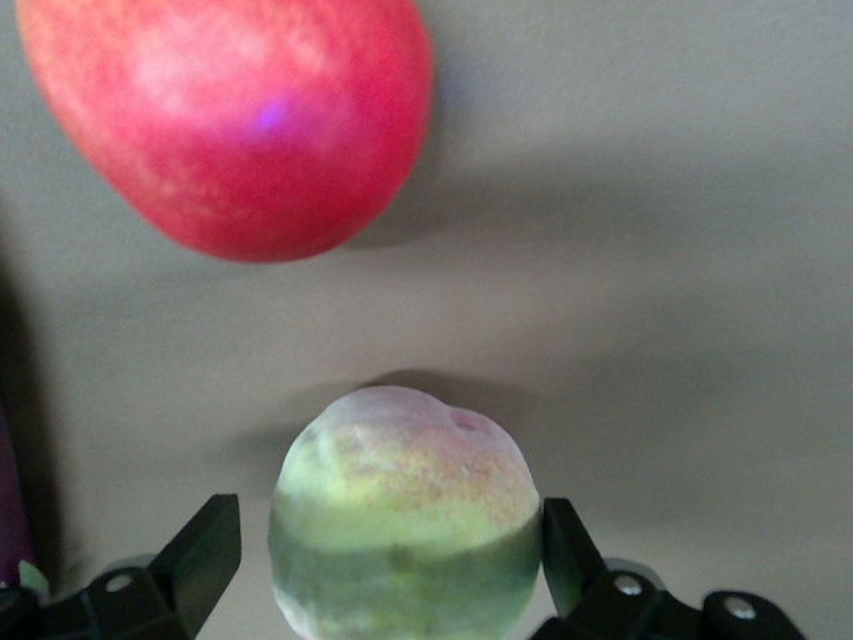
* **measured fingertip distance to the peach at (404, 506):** 4.2 centimetres.
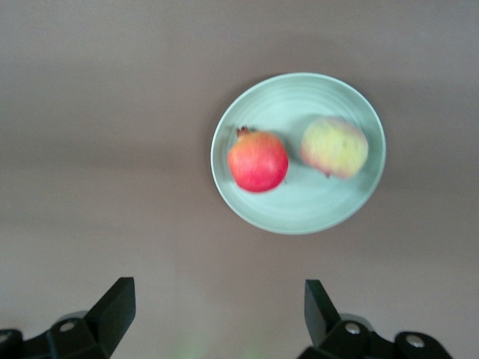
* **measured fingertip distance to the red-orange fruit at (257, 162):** 20.6 centimetres.
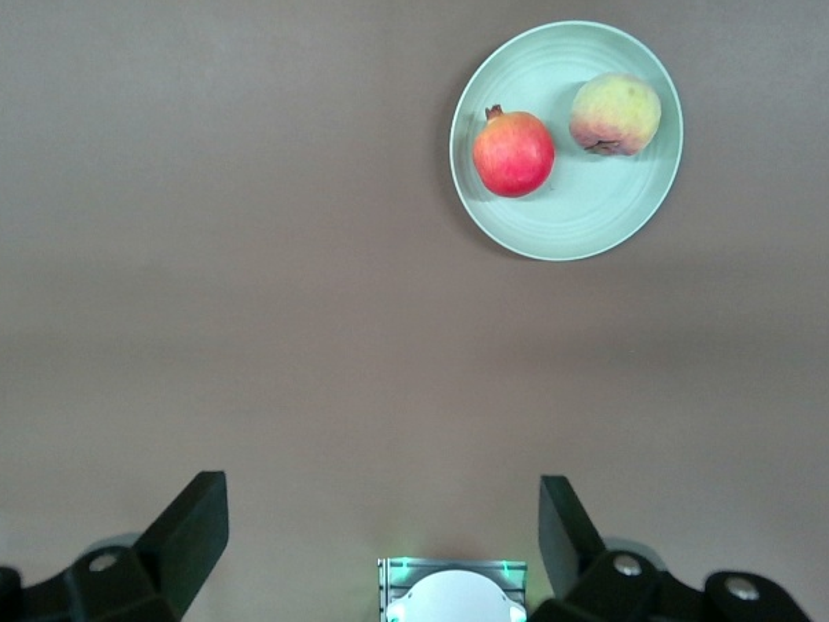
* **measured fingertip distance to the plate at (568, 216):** 44.7 centimetres.
